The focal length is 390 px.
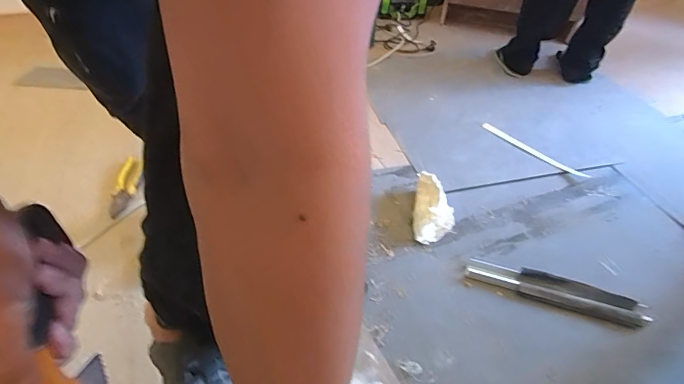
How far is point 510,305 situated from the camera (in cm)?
77.7

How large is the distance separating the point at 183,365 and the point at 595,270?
0.854 m

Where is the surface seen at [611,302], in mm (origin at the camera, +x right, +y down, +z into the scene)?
(536, 220, 774)

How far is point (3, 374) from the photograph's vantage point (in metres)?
0.176

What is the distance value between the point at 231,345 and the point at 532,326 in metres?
0.727

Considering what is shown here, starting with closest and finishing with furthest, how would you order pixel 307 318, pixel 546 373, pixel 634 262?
pixel 307 318 < pixel 546 373 < pixel 634 262

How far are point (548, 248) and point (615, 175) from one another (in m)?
0.420

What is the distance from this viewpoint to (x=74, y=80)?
5.165 ft

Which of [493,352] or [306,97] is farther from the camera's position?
[493,352]

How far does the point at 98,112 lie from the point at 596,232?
1.800 m

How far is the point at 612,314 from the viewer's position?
2.483ft

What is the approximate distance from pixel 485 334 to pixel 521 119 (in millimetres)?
850

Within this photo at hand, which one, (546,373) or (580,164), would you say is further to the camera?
(580,164)

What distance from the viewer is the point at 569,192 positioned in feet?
3.432

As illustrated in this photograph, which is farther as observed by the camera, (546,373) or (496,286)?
(496,286)

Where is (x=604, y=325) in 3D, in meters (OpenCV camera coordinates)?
(0.503, 0.257, 0.748)

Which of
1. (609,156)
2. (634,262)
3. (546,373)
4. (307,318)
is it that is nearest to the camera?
(307,318)

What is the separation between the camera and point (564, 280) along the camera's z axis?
2.634 feet

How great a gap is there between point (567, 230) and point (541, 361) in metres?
0.375

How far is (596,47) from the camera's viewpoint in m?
1.467

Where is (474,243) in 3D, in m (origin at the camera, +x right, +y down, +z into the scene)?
(0.306, 0.119, 0.902)

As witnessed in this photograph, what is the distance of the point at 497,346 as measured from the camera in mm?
719

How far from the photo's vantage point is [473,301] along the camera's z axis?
78.6 centimetres
